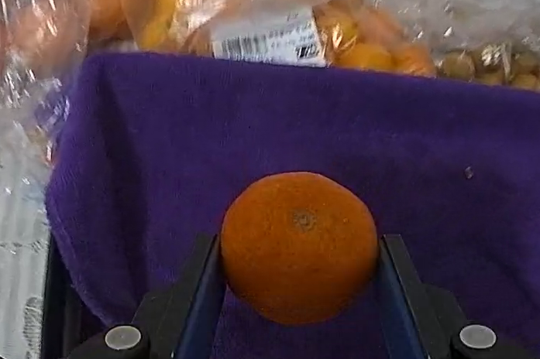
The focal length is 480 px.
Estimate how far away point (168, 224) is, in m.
0.195
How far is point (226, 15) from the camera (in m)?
0.243
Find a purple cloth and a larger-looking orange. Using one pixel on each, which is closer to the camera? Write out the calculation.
Purple cloth: at (523, 205), depth ≈ 25.2 cm
Larger-looking orange: at (299, 240), depth ≈ 10.7 cm
Compare the depths: 10.7 < 25.2
Closer: larger-looking orange
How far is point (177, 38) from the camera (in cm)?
23.0
